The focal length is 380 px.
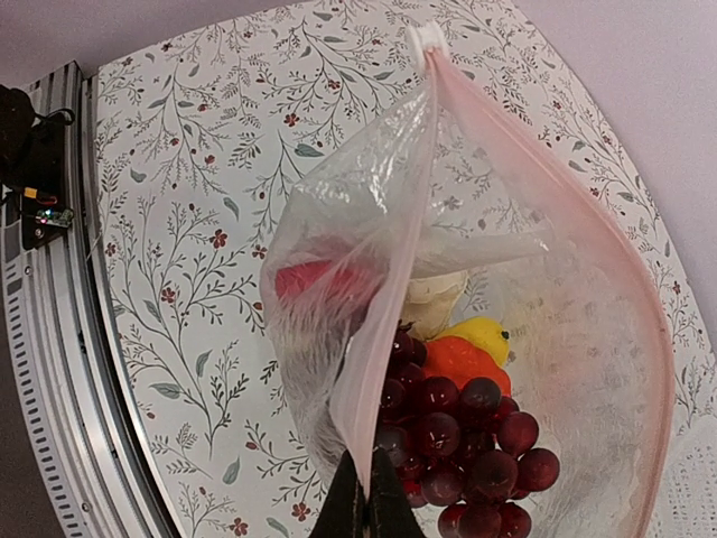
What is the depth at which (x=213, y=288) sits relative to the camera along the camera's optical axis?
1.163 ft

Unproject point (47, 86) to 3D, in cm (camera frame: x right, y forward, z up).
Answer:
(-49.2, 41.3, 28.2)

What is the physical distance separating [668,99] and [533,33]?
0.26 meters

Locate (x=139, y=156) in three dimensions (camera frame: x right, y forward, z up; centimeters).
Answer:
(-26.2, 38.9, 13.1)

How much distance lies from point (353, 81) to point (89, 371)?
455mm

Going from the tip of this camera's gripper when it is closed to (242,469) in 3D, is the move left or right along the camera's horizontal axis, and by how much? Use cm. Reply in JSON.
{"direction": "left", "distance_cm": 11.0}

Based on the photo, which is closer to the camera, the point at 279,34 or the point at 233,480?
the point at 233,480

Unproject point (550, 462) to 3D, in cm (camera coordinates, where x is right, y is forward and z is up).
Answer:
(8.8, 14.6, -9.1)

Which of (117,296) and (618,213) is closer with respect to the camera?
(117,296)

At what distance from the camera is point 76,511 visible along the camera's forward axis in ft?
0.88

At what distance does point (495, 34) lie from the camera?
1.653 feet

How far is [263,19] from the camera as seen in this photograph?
1.541 ft

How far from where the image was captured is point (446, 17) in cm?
50.4

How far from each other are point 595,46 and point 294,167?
1.600ft

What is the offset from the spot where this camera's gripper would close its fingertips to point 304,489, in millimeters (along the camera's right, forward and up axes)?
(-53, 215, -152)

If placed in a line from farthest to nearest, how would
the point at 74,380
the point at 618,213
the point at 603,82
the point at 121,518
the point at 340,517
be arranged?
the point at 603,82 > the point at 618,213 > the point at 74,380 > the point at 121,518 > the point at 340,517

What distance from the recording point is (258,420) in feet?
1.06

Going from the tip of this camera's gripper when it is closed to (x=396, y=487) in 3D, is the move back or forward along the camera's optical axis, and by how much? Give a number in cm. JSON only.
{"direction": "back", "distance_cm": 2.1}

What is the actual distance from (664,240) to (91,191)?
2.496 ft

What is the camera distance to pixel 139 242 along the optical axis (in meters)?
0.36

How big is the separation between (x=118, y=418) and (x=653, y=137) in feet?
2.46

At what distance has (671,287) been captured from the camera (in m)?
0.41

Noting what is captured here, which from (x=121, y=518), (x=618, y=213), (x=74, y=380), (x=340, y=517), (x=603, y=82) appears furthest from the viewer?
(x=603, y=82)

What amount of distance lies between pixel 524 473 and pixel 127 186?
0.45m

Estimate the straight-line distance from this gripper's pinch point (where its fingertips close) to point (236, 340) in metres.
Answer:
0.28

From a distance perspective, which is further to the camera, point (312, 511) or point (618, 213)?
point (618, 213)

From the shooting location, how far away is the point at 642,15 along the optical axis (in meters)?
0.34
